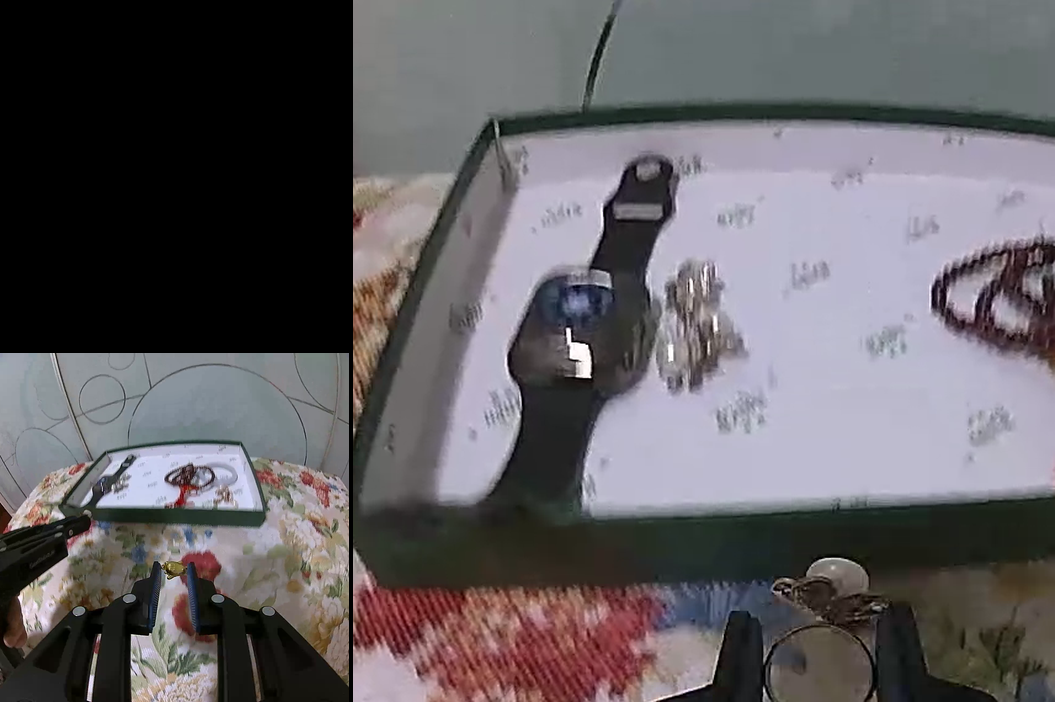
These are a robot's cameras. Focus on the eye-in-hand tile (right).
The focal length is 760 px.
**Is the green tray at (874, 515) less than 38 cm out from the lens? Format: JSON**
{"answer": true}

**The surface at (663, 381) is how far from the camera? Measure in cm. Format: JSON**
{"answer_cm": 24.0}

**Of the two, the surface at (523, 11) and the surface at (368, 339), which is closest to the camera? Format: JSON**
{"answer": "surface at (368, 339)"}

**80 cm — is the surface at (798, 94) closer than that to the camera? Format: JSON**
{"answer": true}

